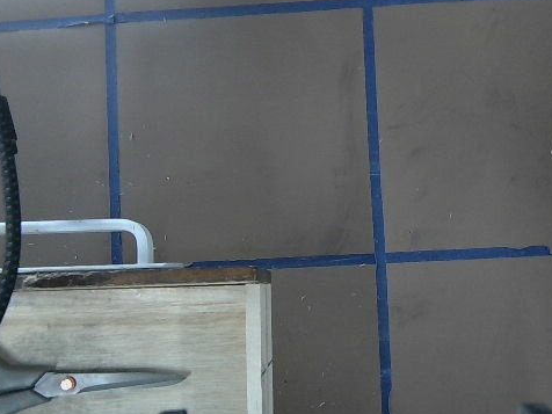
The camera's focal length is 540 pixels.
The surface at 503,205 appears at a camera distance of 48.0 cm.
The photo places the surface at 449,329 at a depth of 47.8 cm.
In the real scene, the surface at 449,329 and the surface at 503,205 are separated by 12.4 cm, point to point.
The depth at the surface at 522,27 is 48.7 cm.
The z-distance from the camera to the surface at 223,213 is 50.4 cm.
The distance between the lens and the surface at 454,152 is 48.7 cm.
The straight-line distance between the surface at 522,27 and the surface at 144,155 is 36.9 cm.
The distance between the lens and the surface at 144,155 is 51.4 cm.
